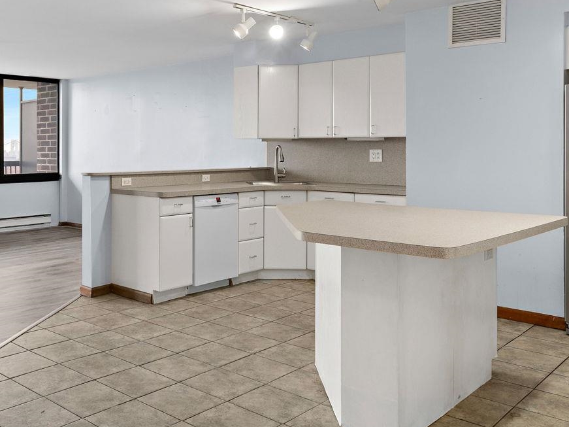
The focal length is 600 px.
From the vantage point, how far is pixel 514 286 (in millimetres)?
4974

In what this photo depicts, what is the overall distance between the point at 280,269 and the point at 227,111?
7.25 ft

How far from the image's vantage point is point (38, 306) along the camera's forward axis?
4498mm

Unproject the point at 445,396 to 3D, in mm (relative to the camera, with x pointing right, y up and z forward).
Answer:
(695, -832, 3159)

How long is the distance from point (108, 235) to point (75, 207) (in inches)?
177

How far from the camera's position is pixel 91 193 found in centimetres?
478

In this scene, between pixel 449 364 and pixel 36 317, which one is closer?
pixel 449 364

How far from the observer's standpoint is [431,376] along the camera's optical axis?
3012 mm

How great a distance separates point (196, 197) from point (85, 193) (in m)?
0.94

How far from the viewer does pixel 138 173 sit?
518 centimetres

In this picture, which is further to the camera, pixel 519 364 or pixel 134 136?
pixel 134 136

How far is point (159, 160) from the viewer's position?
7.94m

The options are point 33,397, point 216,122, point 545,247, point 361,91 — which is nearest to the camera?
point 33,397

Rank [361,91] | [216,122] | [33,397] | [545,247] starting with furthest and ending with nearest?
1. [216,122]
2. [361,91]
3. [545,247]
4. [33,397]

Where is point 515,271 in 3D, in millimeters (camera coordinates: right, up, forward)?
(1578, -388, 4944)

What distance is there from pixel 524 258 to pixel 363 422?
99.7 inches

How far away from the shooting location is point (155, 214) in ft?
15.3

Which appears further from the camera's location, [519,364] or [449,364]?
[519,364]

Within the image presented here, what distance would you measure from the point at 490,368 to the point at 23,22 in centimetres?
433

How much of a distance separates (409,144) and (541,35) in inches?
47.1

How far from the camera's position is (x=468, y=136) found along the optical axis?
198 inches

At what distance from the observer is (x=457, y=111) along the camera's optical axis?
5048 mm

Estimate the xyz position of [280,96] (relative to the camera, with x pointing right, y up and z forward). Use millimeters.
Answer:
(-73, 1167, 6044)
